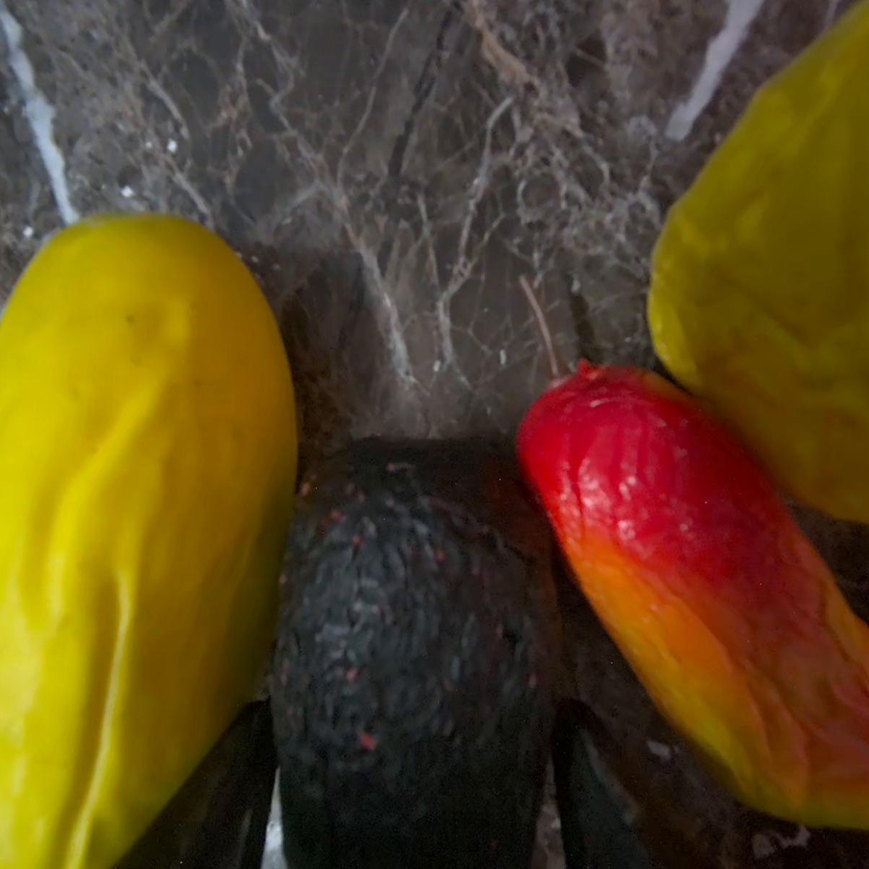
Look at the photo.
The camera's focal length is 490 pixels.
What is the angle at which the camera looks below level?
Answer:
Around 86 deg
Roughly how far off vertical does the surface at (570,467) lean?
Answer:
Around 52 deg
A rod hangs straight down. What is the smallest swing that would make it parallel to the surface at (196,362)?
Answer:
Around 45 deg
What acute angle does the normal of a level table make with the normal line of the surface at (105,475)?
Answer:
Around 19 deg
